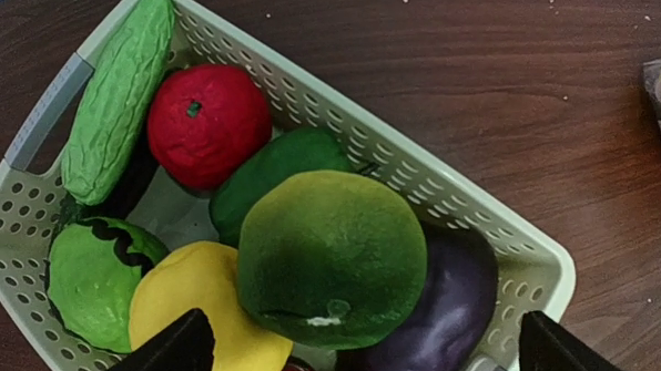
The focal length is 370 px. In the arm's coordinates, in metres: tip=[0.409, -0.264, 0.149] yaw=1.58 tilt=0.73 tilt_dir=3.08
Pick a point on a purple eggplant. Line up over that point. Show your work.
Purple eggplant: pixel (413, 364)
Where the gripper would land: (361, 321)
Gap right in the image ≈ 0.027 m
Gap up in the image ≈ -0.032 m
Image right, in the arm's axes = (cos(yaw), sin(yaw)) = (cos(1.58), sin(1.58)) = (-0.009, 1.000)
Image up, in the arm's axes = (-sin(yaw), cos(yaw)) = (-1.000, -0.009)
Move = gap right × image right + gap up × image up = 0.027 × (-0.009, 1.000) + (-0.032) × (-1.000, -0.009) = (0.032, 0.027) m
Goal = tip + move = (0.409, -0.264) + (0.032, 0.027) = (0.441, -0.237) m
Distance to move = √(0.032² + 0.027²) = 0.042 m
Already lined up (within 0.02 m)? 0.042 ≥ 0.02, so no
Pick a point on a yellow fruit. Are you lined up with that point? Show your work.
Yellow fruit: pixel (195, 277)
Where the gripper would land: (361, 321)
Gap right in the image ≈ -0.066 m
Gap up in the image ≈ 0.011 m
Image right, in the arm's axes = (cos(yaw), sin(yaw)) = (cos(1.58), sin(1.58)) = (-0.009, 1.000)
Image up, in the arm's axes = (-sin(yaw), cos(yaw)) = (-1.000, -0.009)
Move = gap right × image right + gap up × image up = -0.066 × (-0.009, 1.000) + 0.011 × (-1.000, -0.009) = (-0.010, -0.066) m
Goal = tip + move = (0.409, -0.264) + (-0.010, -0.066) = (0.399, -0.330) m
Distance to move = √((-0.010)² + (-0.066)²) = 0.067 m
Lined up (within 0.02 m)? 0.067 ≥ 0.02, so no
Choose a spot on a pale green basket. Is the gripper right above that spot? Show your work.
Pale green basket: pixel (536, 265)
Where the gripper would land: (361, 321)
Gap right in the image ≈ 0.095 m
Gap up in the image ≈ 0.014 m
Image right, in the arm's axes = (cos(yaw), sin(yaw)) = (cos(1.58), sin(1.58)) = (-0.009, 1.000)
Image up, in the arm's axes = (-sin(yaw), cos(yaw)) = (-1.000, -0.009)
Move = gap right × image right + gap up × image up = 0.095 × (-0.009, 1.000) + 0.014 × (-1.000, -0.009) = (-0.015, 0.095) m
Goal = tip + move = (0.409, -0.264) + (-0.015, 0.095) = (0.394, -0.169) m
Distance to move = √((-0.015)² + 0.095²) = 0.096 m
Lined up (within 0.02 m)? 0.096 ≥ 0.02, so no
